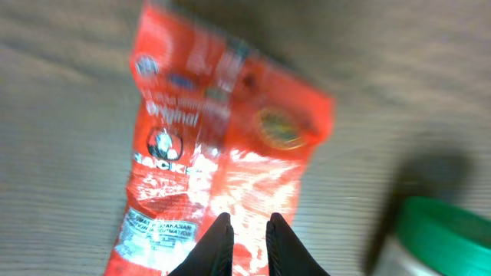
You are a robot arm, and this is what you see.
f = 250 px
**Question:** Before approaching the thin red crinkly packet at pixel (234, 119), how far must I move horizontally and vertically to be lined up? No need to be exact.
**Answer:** left: 7 millimetres, then up: 20 millimetres

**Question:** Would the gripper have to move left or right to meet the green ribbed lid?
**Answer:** right

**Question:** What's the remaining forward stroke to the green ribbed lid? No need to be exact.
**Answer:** 28 millimetres

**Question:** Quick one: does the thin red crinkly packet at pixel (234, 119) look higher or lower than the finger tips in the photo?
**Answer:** higher

